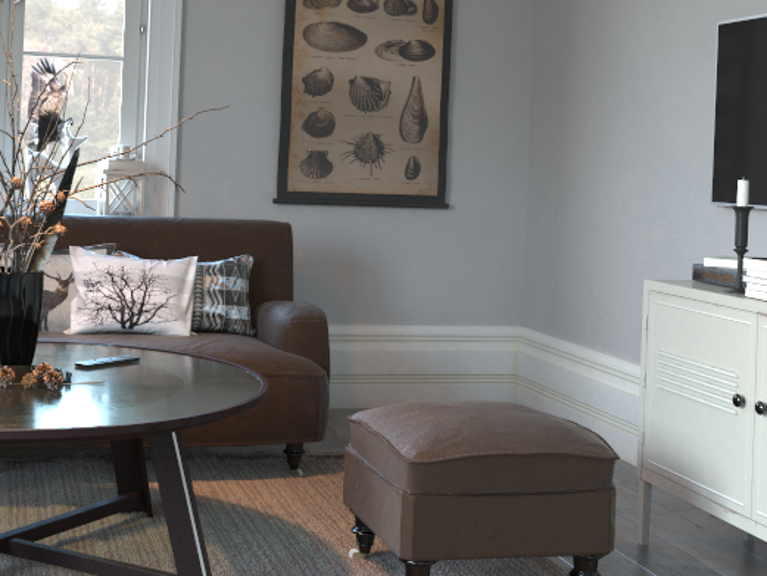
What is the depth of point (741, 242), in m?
3.433
